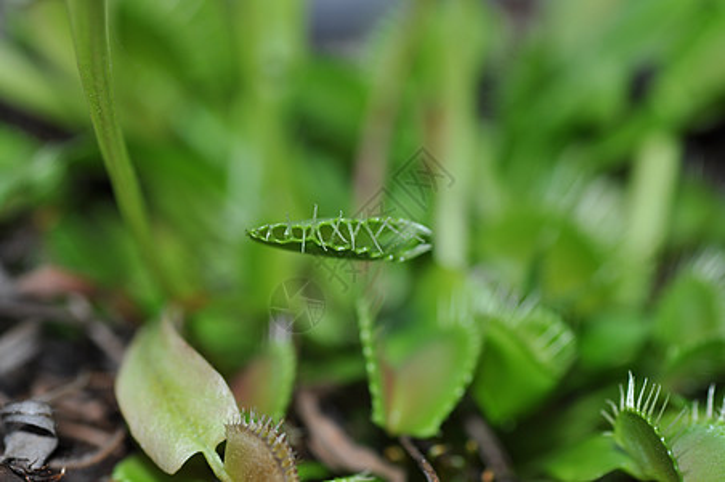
**Which sits further from the lens, point x=653, y=121 or the venus flytrap trap at x=348, y=236?**
point x=653, y=121

**Compare the depth of point x=576, y=267 and point x=462, y=349. Which is farther?**
point x=576, y=267

**Depth of point x=653, y=222 from the viewer in mm? Leave out the unit.**
177

**Give an estimate of the distance between the venus flytrap trap at x=348, y=236 and point x=653, y=121. I need it in mm. Leave out the unit.**
77

